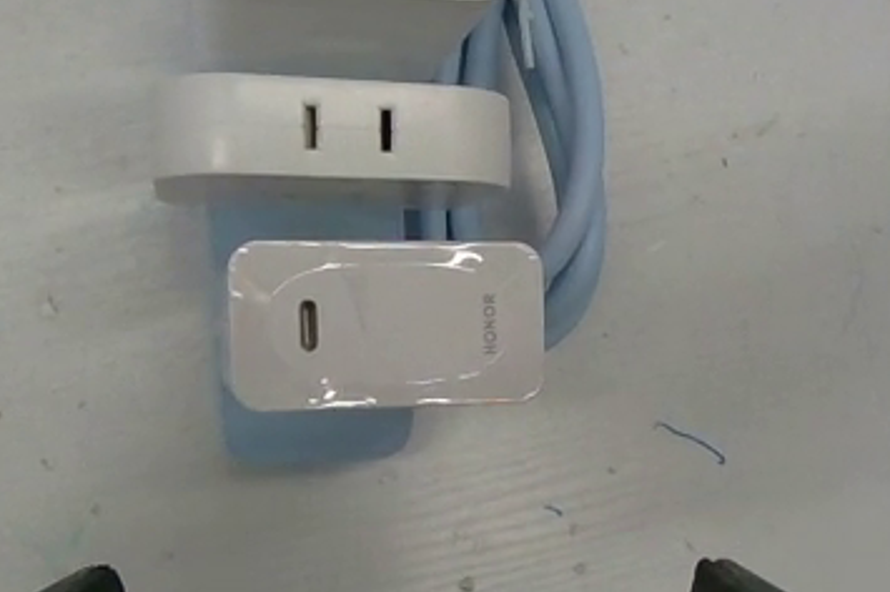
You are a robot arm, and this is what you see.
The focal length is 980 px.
Q: For horizontal centring in the photo, must the white socket block at pixel (236,134) travel left or right?
A: Right
Q: Considering the location of the white socket block at pixel (236,134), what displacement along the camera's left/right, up/down and forward/back would the plug at pixel (337,324) need to reach it? In mm, please.
A: 16 millimeters left, 30 millimeters up, 6 millimeters back
Q: Would the plug at pixel (337,324) be narrow enough for fingers opened to 10 millimeters?
A: No
Q: Is the white socket block at pixel (236,134) too wide to go between the gripper's fingers at their full opening of 8.8 millimeters?
A: Yes
